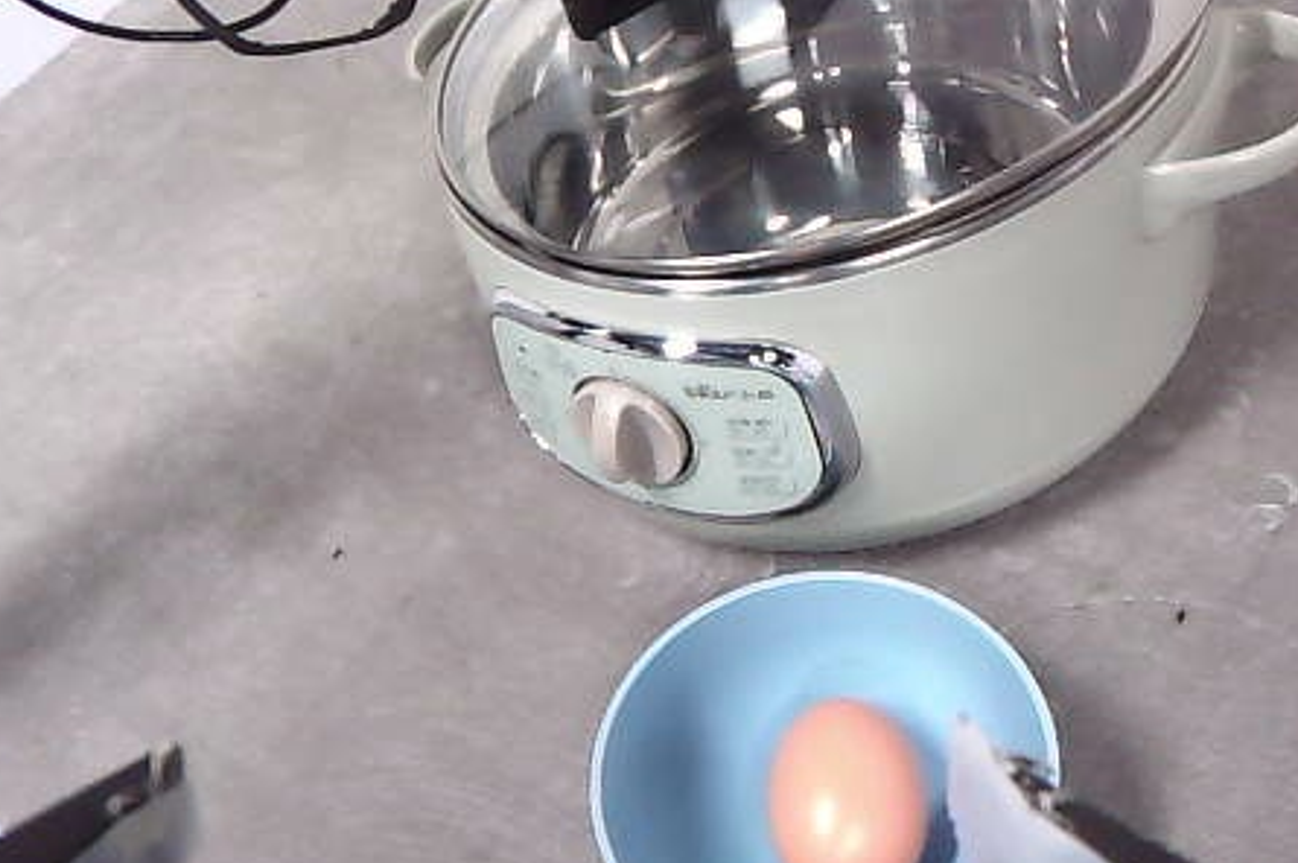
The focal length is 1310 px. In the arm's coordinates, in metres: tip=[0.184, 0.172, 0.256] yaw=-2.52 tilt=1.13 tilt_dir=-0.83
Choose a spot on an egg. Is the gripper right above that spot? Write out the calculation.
Egg: pixel (850, 806)
Going straight down, the gripper lands: below the picture
Offset right in the picture ≈ 0.023 m
Offset up in the picture ≈ 0.110 m
Picture right, in the arm's axes = (cos(yaw), sin(yaw)) = (cos(-2.52), sin(-2.52)) = (-0.813, -0.582)
Picture up, in the arm's axes = (-sin(yaw), cos(yaw)) = (0.582, -0.813)
Move = offset right × picture right + offset up × picture up = 0.023 × (-0.813, -0.582) + 0.110 × (0.582, -0.813) = (0.045, -0.103) m
New position = tip + move = (0.184, 0.172) + (0.045, -0.103) = (0.229, 0.069) m
Length of the move = √(0.045² + (-0.103)²) = 0.112 m
Lined up (within 0.02 m)? 0.112 ≥ 0.02, so no
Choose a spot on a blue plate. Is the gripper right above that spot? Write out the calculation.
Blue plate: pixel (651, 794)
Going straight down, the gripper lands: below the picture
Offset right in the picture ≈ -0.030 m
Offset up in the picture ≈ 0.123 m
Picture right, in the arm's axes = (cos(yaw), sin(yaw)) = (cos(-2.52), sin(-2.52)) = (-0.813, -0.582)
Picture up, in the arm's axes = (-sin(yaw), cos(yaw)) = (0.582, -0.813)
Move = offset right × picture right + offset up × picture up = -0.030 × (-0.813, -0.582) + 0.123 × (0.582, -0.813) = (0.096, -0.083) m
New position = tip + move = (0.184, 0.172) + (0.096, -0.083) = (0.280, 0.089) m
Length of the move = √(0.096² + (-0.083)²) = 0.127 m
Lined up (within 0.02 m)? 0.127 ≥ 0.02, so no
